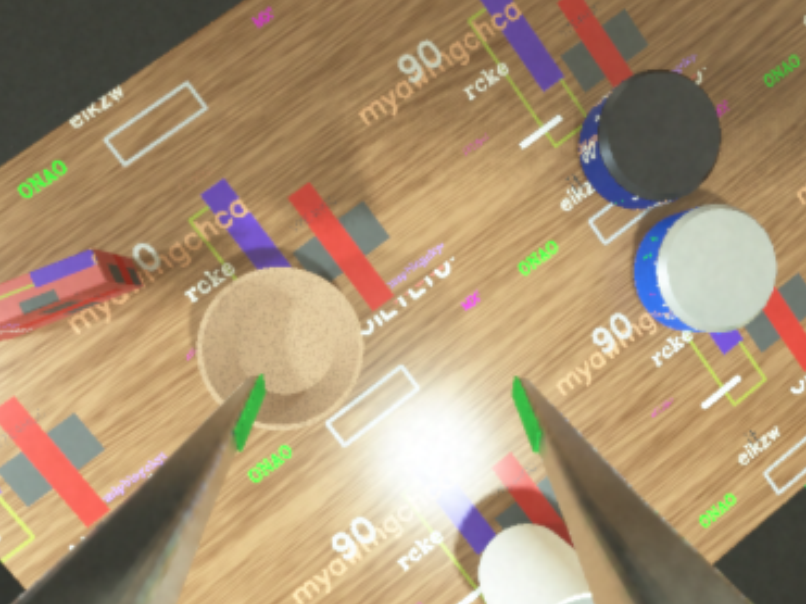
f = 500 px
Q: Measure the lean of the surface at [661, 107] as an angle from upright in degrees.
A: 90
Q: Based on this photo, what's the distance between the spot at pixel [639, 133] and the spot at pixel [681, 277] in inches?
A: 3.8
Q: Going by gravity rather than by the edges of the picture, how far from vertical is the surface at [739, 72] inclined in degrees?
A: 90
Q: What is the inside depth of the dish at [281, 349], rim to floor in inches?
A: 0.9
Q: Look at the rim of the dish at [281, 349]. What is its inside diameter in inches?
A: 3.6
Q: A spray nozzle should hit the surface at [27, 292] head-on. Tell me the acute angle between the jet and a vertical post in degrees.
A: 0
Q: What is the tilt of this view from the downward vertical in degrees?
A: 7
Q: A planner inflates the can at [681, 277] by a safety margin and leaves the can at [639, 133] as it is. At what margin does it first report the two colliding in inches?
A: 0.4
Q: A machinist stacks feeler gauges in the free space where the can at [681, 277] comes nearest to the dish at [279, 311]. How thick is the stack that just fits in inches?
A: 7.7
